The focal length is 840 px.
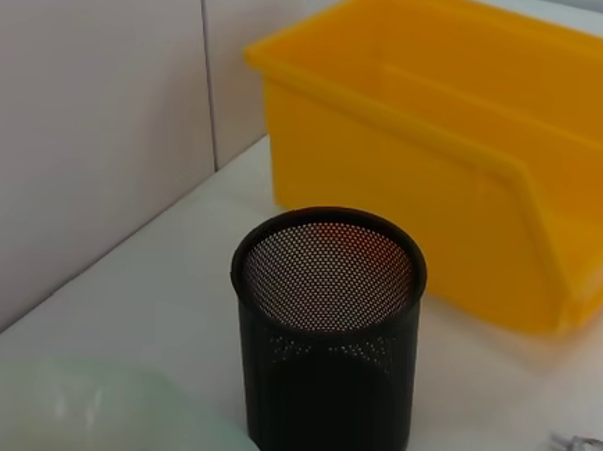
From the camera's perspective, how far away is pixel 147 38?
0.487m

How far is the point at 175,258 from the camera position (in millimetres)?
526

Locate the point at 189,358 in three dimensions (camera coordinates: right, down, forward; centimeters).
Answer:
(-6.1, 7.3, 46.1)

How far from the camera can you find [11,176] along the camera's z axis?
437mm

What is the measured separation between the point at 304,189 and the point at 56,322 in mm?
169

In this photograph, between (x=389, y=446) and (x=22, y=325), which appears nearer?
(x=389, y=446)

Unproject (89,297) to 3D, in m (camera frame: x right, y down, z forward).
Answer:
(-0.125, 0.043, 0.497)

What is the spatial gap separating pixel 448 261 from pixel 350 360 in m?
0.139

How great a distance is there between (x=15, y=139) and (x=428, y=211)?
0.219 metres

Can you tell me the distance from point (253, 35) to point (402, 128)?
19.5 cm

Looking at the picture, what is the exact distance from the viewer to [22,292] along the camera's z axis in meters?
0.477

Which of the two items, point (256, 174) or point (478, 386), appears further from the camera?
point (256, 174)

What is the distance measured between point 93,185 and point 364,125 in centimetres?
16.6

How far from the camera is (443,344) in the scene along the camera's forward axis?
469mm

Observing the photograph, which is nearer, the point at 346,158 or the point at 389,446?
the point at 389,446

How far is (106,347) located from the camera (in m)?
0.466

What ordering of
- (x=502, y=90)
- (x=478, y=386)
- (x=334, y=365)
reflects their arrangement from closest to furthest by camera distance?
(x=334, y=365) < (x=478, y=386) < (x=502, y=90)

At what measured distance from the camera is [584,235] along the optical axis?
530mm

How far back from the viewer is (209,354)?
1.522ft

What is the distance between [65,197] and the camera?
0.478m

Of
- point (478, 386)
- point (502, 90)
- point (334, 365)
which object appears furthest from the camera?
point (502, 90)

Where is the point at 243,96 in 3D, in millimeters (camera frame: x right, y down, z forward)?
(-41, -92, 595)

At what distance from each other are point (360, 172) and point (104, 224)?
16.2 cm
